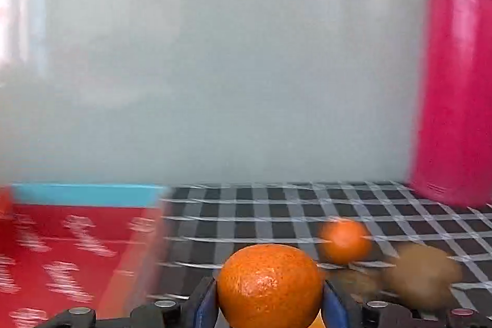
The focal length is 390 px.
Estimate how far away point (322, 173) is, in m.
0.572
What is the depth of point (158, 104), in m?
0.517
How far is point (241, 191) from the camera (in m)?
0.499
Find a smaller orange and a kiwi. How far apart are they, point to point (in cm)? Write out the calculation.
Smaller orange: pixel (348, 242), depth ≈ 32.9 cm
Kiwi: pixel (423, 275), depth ≈ 26.7 cm
Gap in the image plane ≈ 4.9 cm
Depth gap = 32.9 - 26.7 = 6.2 cm
Straight-line distance = √(gap in the image plane² + depth gap²) = √(4.9² + 6.2²) = 7.9 cm
